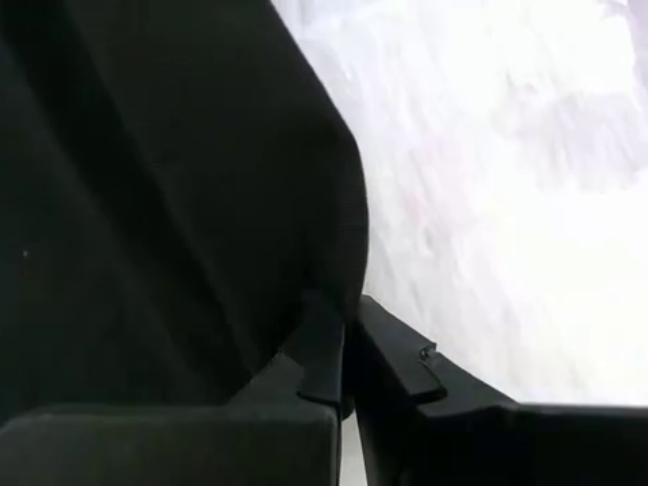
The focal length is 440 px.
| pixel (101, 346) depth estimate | 11.6 cm. |
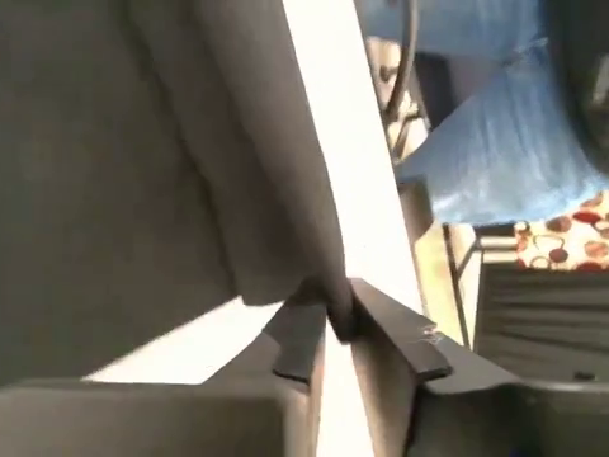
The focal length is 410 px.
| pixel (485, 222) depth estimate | 90.9 cm. |
